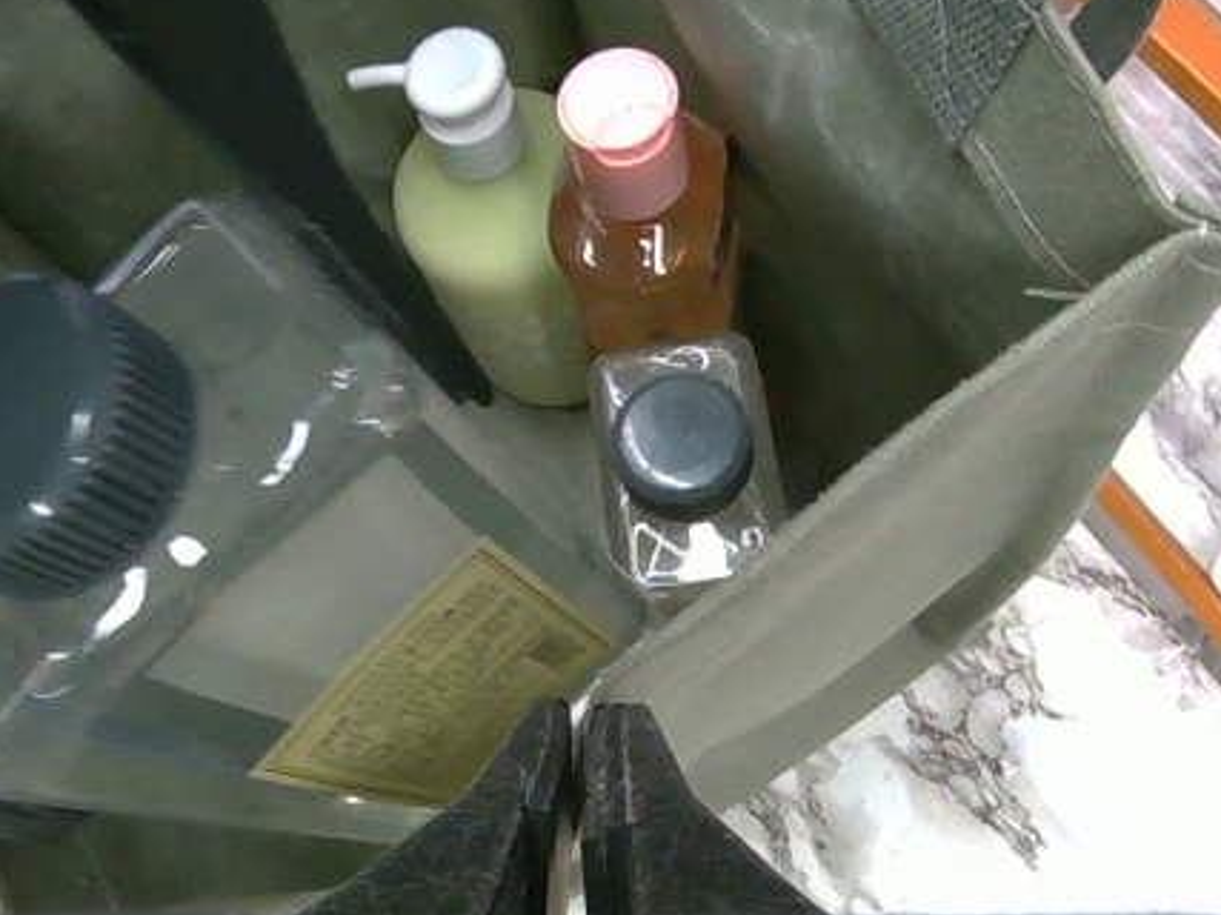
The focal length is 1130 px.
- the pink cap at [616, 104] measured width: 2.7 centimetres
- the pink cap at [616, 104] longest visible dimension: 4.1 centimetres
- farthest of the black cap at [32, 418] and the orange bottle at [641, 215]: the orange bottle
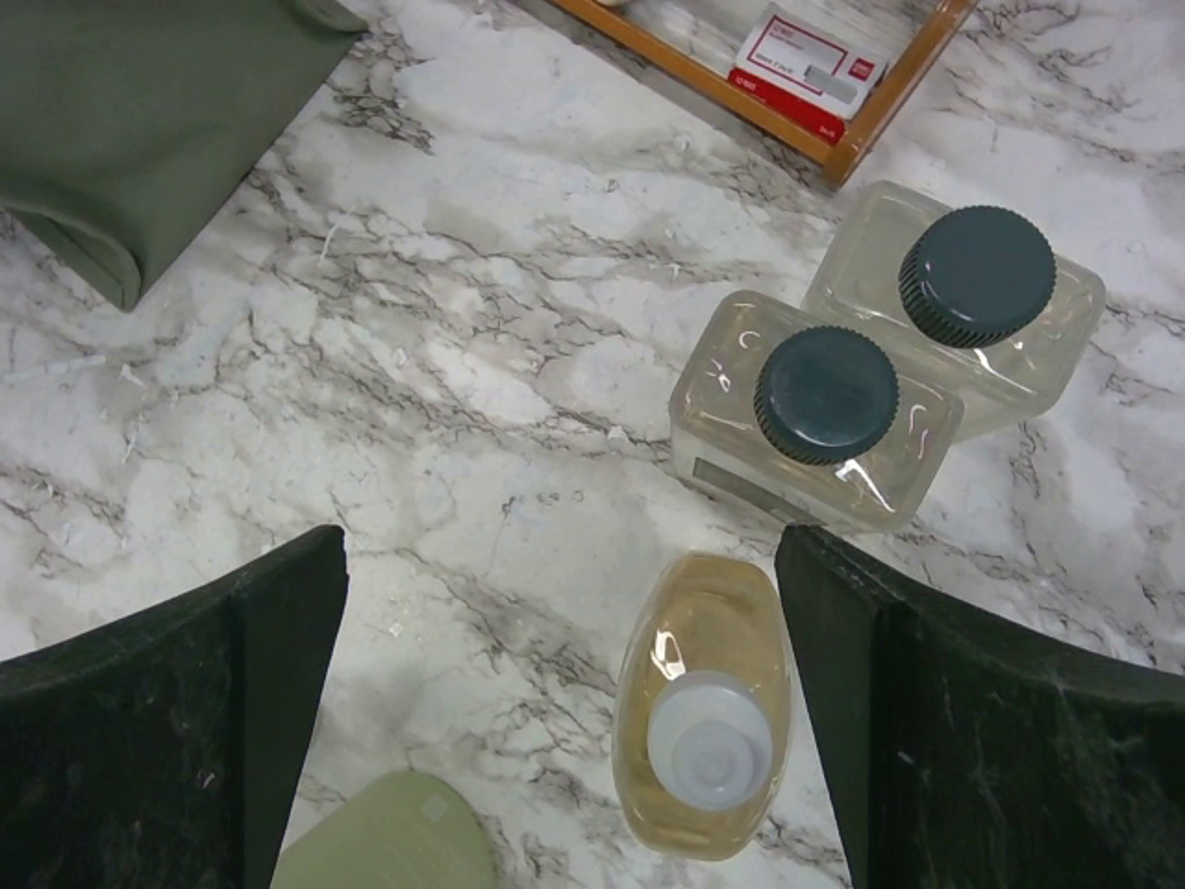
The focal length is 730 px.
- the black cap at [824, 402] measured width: 3.5 centimetres
